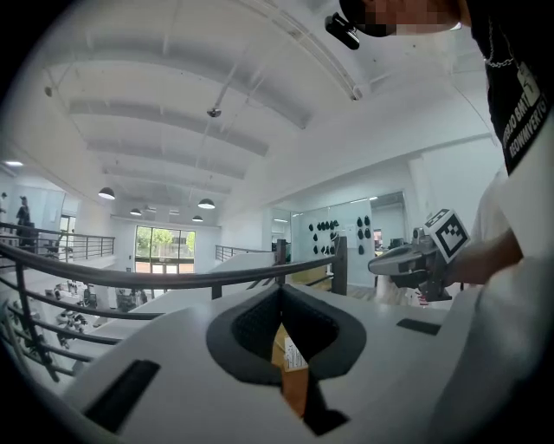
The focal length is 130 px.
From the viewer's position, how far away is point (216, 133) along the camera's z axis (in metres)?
2.663

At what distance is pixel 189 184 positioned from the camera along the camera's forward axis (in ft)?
14.919

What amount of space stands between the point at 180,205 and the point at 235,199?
2.722 meters

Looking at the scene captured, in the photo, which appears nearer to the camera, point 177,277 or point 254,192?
point 177,277

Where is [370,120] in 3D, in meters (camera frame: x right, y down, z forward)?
(1.335, -1.447, 1.360)

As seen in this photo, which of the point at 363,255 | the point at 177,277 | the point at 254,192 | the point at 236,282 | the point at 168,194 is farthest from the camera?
the point at 168,194

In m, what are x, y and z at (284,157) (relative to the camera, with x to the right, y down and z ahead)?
(0.152, -1.489, 2.888)

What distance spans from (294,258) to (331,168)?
3401mm

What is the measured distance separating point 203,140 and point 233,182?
2.947 m

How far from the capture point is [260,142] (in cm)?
321.0

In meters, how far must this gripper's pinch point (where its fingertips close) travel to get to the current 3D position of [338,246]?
1.868

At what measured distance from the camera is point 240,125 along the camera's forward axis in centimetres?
256.8

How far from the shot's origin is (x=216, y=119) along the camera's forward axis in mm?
2311

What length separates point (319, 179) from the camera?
2096mm

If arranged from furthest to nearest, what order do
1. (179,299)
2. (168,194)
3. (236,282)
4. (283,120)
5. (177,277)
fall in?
(168,194), (283,120), (179,299), (236,282), (177,277)

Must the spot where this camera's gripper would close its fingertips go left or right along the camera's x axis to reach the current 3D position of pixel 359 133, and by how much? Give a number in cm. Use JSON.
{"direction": "right", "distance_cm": 119.1}

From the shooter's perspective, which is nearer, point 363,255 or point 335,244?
point 335,244

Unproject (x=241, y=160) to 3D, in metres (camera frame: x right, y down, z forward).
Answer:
(-1.184, -1.933, 3.915)

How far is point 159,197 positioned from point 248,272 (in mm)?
6374

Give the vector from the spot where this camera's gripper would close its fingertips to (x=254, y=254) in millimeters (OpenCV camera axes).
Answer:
(-475, 608, 2390)

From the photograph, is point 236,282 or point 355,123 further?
point 355,123

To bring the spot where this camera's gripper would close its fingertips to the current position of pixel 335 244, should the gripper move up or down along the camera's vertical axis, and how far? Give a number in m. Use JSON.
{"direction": "down", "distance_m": 0.301}

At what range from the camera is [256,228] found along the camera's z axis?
13.152 ft

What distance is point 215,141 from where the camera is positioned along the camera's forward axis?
2.949 metres

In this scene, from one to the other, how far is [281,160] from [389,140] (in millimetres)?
2231

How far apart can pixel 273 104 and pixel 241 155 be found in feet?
6.648

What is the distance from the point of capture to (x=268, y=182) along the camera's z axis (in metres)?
3.296
